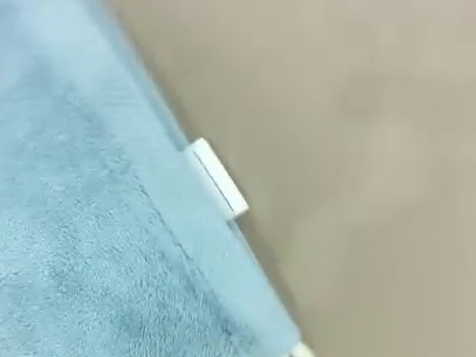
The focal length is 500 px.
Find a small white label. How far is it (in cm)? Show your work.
Pixel: (209, 166)
Edge pixels: (193, 142), (240, 215)
Size in the image = sqrt((240 - 193)^2 + (215 - 142)^2) = 87 px
Physical size ≈ 3.2 cm
Distance = focal length * physical size / size in the image = 500 * 3.2 / 87 = 18.4 cm
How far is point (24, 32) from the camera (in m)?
0.166
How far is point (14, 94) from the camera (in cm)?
17.1
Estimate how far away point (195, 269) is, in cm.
18.5
